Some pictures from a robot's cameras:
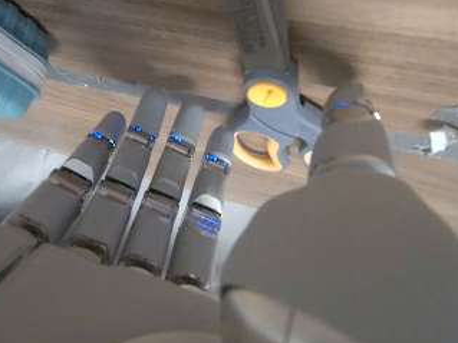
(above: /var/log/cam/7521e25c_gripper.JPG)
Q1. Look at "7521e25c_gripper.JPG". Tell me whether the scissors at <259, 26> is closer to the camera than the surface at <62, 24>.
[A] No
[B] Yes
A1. B

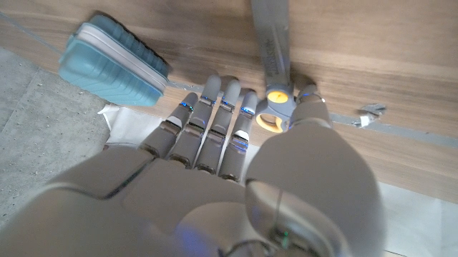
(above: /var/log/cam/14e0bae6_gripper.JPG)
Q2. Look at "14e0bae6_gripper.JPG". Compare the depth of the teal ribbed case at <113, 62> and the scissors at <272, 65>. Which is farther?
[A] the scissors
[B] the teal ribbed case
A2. B

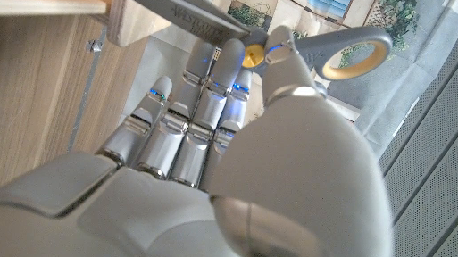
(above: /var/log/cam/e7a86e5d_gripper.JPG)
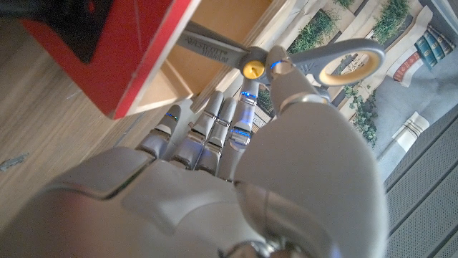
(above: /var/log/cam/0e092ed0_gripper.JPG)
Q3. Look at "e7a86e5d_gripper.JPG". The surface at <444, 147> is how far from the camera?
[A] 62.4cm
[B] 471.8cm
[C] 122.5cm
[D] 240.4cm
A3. C

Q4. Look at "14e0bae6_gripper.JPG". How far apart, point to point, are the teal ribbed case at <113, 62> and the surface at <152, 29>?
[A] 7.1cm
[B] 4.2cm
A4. B

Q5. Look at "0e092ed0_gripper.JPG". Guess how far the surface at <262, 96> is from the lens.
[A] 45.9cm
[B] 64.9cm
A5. B

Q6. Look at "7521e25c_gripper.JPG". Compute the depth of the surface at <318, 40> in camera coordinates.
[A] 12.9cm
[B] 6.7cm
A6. A

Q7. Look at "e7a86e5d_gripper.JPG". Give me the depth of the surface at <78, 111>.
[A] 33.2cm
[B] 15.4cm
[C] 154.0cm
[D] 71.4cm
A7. A

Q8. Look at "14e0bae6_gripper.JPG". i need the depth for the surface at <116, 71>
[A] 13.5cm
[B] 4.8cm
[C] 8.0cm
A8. A

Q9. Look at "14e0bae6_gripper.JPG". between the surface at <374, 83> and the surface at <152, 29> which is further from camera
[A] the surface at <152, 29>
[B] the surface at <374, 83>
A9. A

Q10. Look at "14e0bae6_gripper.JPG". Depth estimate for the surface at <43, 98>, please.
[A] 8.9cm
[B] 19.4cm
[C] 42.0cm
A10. C

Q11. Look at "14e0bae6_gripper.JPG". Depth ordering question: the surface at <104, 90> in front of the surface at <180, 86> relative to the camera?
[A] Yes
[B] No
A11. A

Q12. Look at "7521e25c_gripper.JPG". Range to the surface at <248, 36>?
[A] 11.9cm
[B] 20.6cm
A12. A

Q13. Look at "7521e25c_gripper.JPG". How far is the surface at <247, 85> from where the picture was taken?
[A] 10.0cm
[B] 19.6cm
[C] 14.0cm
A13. C

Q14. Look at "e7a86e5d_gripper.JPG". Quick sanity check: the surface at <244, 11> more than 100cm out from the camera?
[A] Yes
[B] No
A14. B

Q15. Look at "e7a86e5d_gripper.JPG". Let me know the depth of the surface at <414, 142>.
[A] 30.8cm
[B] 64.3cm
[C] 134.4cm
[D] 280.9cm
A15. C

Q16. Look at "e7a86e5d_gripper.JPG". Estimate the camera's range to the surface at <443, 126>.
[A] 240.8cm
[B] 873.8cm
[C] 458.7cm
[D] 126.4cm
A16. D

